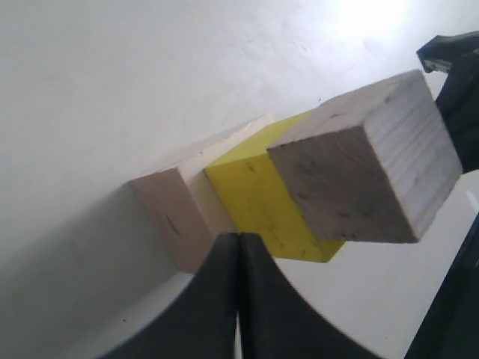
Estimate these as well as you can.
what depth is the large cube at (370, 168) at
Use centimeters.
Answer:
12.9 centimeters
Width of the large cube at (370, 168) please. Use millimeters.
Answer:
67 millimeters
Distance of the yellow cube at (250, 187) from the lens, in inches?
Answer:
7.4 inches
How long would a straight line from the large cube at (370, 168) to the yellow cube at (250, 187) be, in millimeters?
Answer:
72 millimeters
